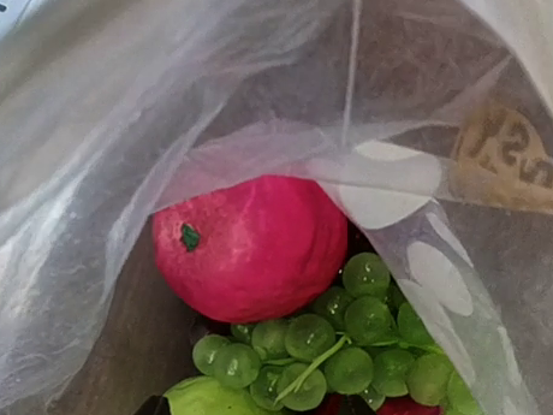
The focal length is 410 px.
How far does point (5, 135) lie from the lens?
200 millimetres

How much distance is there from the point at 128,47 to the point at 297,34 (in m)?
0.102

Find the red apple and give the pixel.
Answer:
[248,244]

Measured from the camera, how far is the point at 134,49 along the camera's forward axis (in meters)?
0.218

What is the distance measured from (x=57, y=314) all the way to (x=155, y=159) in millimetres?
109

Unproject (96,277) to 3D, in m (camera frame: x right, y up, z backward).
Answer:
(-0.101, -0.040, -0.214)

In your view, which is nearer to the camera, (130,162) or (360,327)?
(360,327)

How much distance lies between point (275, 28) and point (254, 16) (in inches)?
0.61

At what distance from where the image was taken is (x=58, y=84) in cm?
20.8

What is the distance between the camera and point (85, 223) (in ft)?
0.697

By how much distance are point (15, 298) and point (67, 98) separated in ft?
0.404

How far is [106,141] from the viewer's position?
0.215 meters

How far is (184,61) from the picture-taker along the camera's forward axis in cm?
22.4

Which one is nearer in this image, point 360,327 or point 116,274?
point 360,327

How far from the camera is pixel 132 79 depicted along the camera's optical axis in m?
0.218

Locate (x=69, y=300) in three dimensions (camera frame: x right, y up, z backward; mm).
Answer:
(-119, -54, -210)

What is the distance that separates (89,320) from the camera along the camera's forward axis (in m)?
0.213
